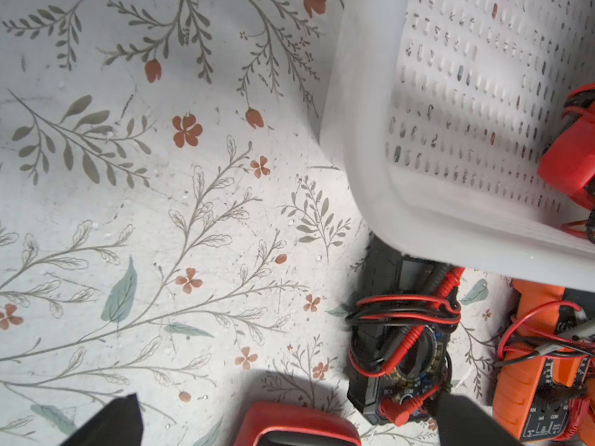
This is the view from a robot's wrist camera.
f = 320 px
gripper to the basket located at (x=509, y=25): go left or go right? right
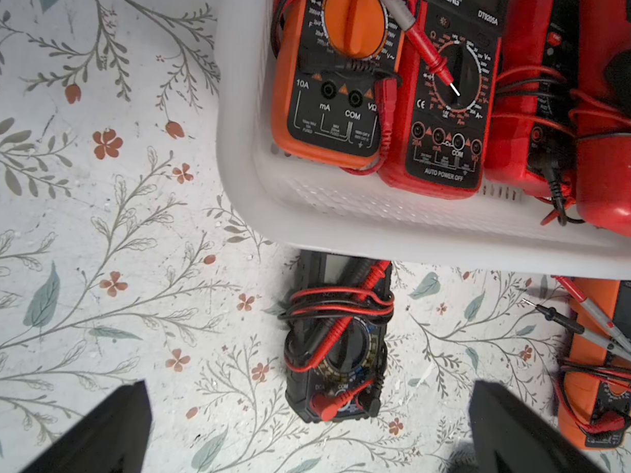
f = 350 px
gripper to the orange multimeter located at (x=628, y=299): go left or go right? right
